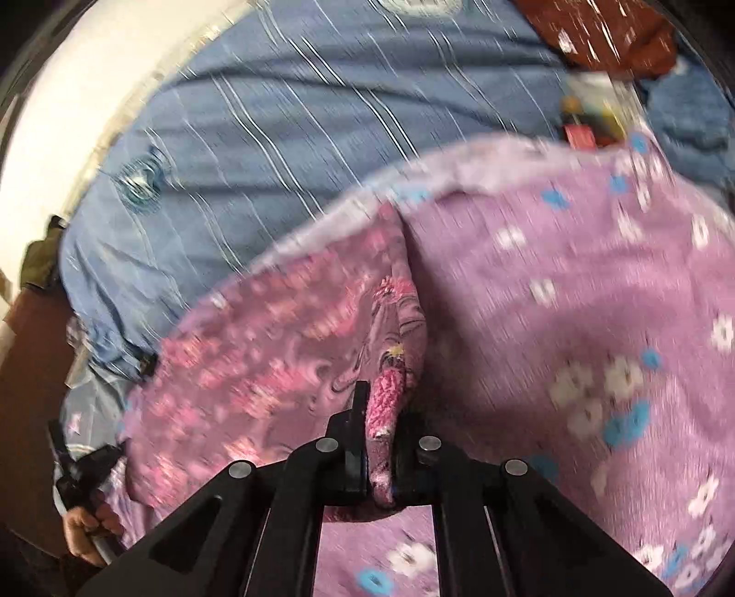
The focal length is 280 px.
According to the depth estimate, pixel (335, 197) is 36.5 centimeters from the camera.
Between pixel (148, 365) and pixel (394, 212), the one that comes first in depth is pixel (394, 212).
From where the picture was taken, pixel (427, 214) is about 26.8 centimeters away.
